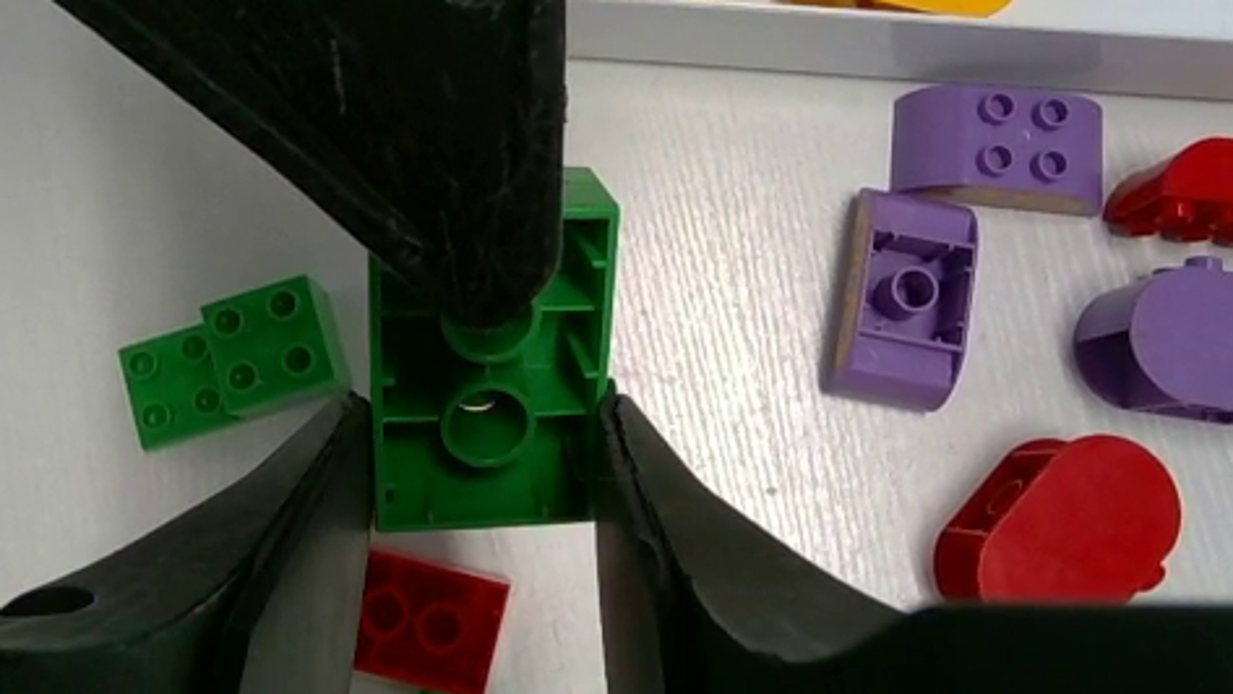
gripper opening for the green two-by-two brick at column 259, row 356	3.2 centimetres
